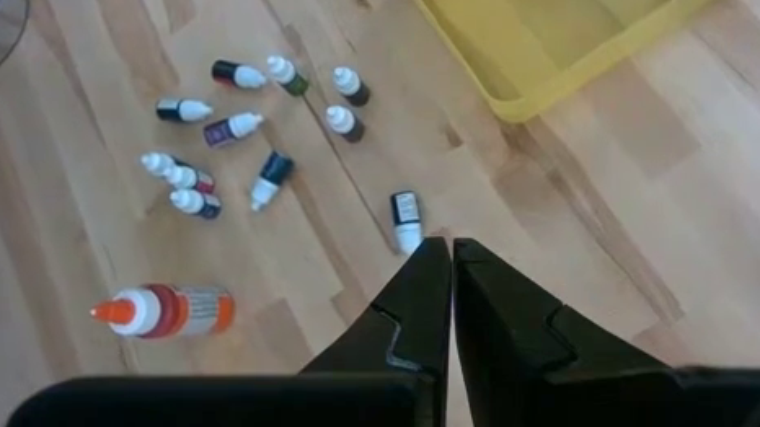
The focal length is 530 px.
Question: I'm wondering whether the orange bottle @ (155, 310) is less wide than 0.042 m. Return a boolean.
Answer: True

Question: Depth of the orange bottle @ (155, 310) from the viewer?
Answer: 325 mm.

